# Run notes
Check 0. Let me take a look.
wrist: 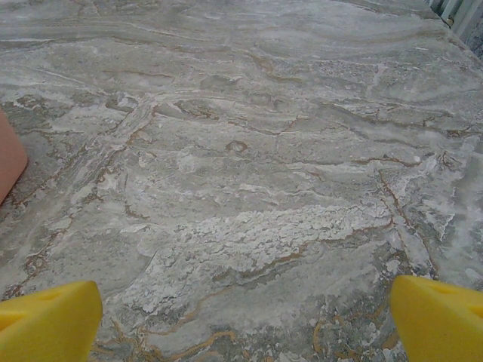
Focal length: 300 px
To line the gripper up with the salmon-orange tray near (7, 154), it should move 5.6 in left and 0.5 in up.
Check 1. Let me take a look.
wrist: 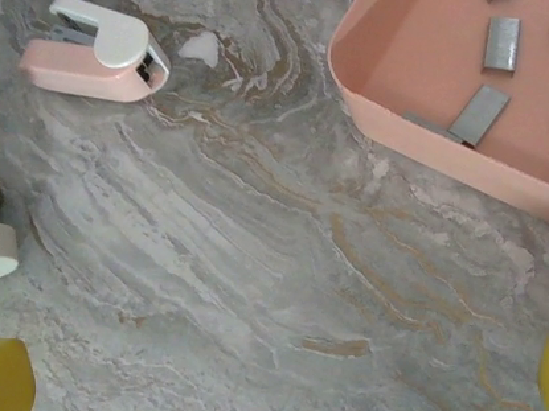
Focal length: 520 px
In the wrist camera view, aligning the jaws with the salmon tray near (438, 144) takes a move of 2.0 in right and 0.2 in up.
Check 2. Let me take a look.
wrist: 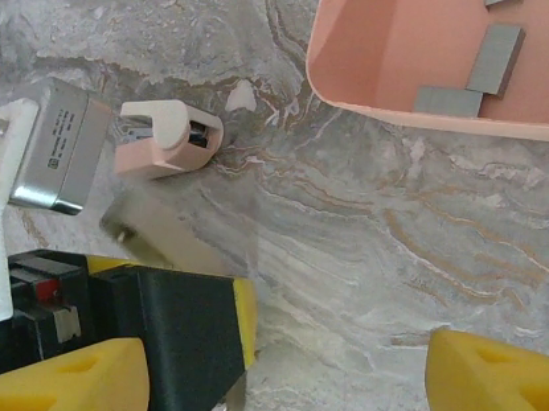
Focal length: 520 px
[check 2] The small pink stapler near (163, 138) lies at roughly 10.3 in from the camera.
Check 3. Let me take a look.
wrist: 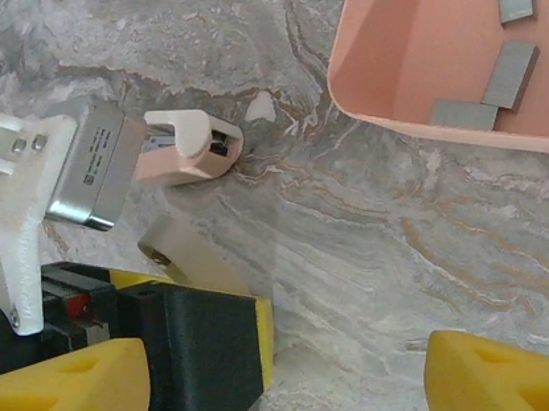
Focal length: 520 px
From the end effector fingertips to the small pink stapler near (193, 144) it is 7.3 in.
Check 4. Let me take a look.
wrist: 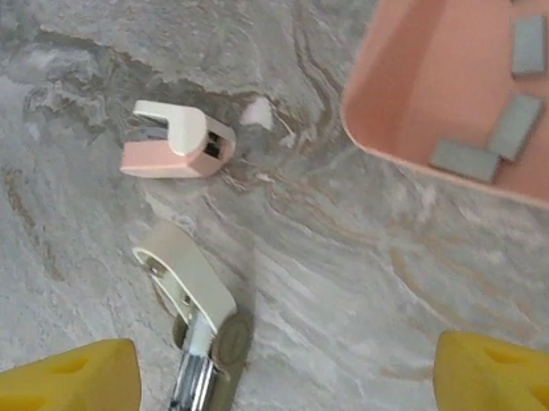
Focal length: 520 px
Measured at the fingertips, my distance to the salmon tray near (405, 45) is 6.5 in.
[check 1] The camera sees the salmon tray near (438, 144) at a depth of 6.8 in.
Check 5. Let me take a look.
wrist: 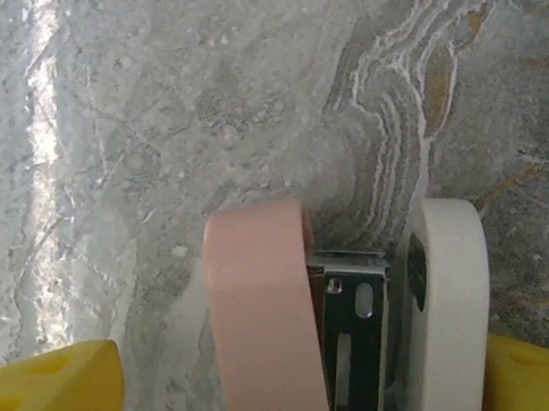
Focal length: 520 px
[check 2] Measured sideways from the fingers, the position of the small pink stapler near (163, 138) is 2.4 in left.
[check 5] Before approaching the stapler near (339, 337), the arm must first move 0.3 in right and 0.6 in up.
